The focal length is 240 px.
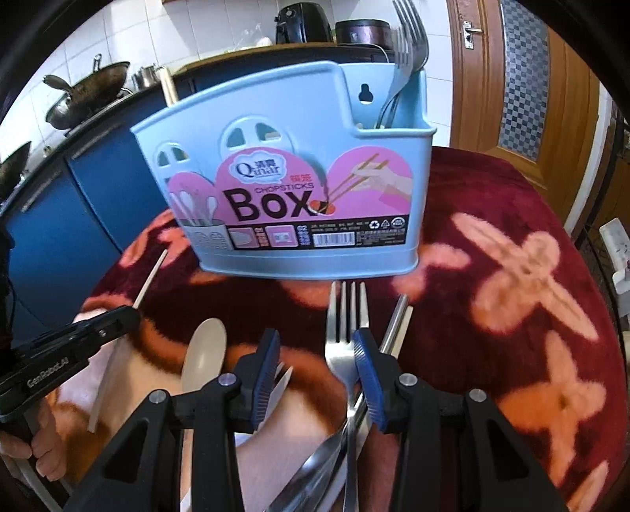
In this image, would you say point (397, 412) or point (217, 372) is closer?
point (397, 412)

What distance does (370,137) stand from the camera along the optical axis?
101 millimetres

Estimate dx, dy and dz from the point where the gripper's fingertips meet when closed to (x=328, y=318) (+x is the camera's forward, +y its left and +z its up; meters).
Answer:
(0.011, -0.006, 0.010)

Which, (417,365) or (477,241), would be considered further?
(477,241)

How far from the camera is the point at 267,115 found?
0.10 metres

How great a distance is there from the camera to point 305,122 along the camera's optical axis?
0.10m

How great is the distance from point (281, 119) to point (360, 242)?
8.9 cm

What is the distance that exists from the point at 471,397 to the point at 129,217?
0.72 metres

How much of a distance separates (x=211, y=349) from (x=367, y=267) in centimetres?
11.8

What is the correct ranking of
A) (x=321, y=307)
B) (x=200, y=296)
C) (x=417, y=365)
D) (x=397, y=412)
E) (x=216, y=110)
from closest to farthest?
(x=397, y=412)
(x=216, y=110)
(x=417, y=365)
(x=321, y=307)
(x=200, y=296)

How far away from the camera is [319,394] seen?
114 millimetres

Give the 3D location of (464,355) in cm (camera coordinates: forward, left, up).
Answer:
(11.5, -8.6, -4.7)

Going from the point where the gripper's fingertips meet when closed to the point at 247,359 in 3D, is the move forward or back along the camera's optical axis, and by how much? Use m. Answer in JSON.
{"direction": "back", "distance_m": 0.038}

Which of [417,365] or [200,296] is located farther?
[200,296]

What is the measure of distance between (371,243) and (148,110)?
63.3 centimetres

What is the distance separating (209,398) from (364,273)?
134 mm

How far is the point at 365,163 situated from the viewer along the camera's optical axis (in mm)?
112

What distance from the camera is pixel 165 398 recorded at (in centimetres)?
6.3

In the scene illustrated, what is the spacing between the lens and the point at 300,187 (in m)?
0.12

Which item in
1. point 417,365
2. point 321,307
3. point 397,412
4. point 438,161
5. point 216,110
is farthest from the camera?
point 438,161

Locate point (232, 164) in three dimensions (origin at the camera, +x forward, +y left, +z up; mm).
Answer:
(114, 45, 58)

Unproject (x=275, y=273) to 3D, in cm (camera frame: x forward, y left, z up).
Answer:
(18.2, 3.1, 0.0)

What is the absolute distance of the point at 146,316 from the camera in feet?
0.54

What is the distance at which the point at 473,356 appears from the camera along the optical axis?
0.11 meters

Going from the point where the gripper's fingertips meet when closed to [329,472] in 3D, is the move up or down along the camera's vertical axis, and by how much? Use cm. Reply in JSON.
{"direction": "down", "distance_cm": 5.5}

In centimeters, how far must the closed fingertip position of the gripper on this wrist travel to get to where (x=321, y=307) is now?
3.0

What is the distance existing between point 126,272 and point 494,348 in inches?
13.55
